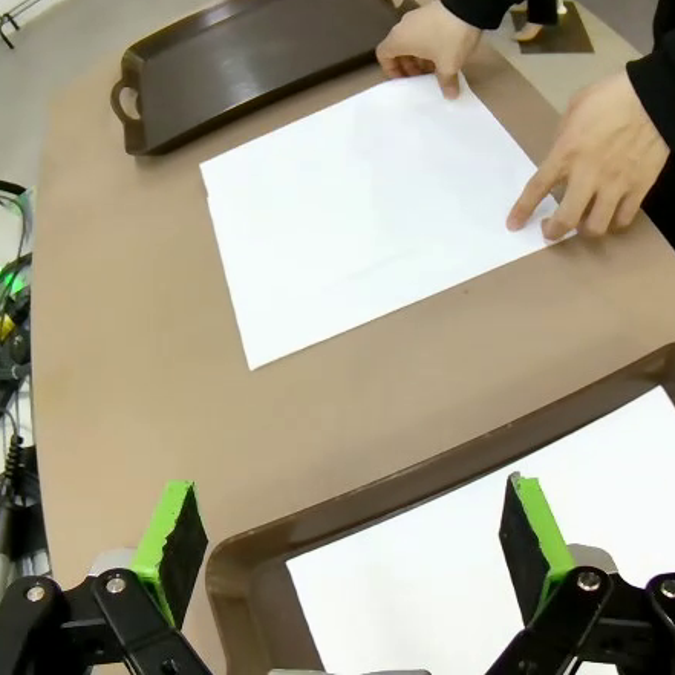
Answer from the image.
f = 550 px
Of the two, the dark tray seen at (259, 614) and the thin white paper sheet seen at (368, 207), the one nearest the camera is the dark tray.
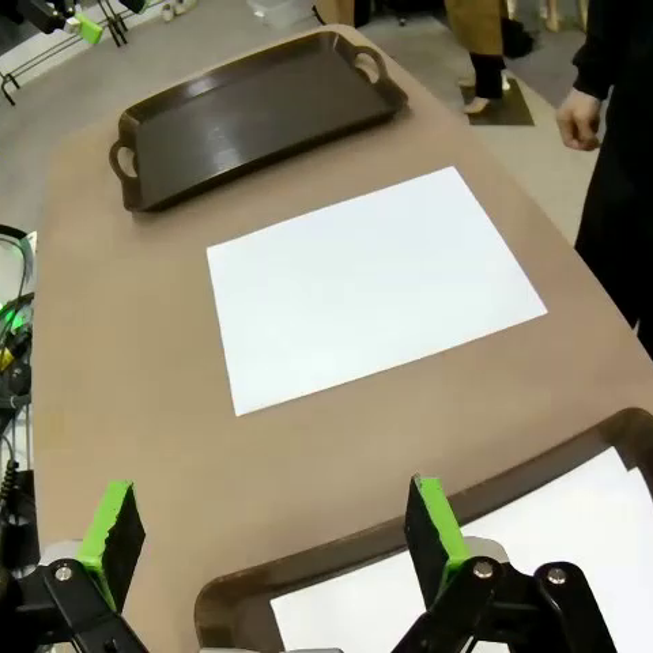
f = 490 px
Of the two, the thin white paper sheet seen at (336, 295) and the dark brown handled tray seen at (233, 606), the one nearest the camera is the dark brown handled tray.
